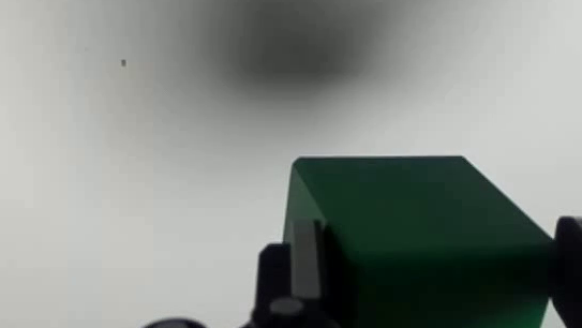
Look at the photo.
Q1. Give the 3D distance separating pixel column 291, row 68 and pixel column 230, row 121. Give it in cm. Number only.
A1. 5

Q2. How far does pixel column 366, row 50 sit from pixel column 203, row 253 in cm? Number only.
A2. 19

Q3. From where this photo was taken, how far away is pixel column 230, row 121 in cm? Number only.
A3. 40

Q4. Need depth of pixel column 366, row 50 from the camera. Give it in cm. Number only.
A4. 37

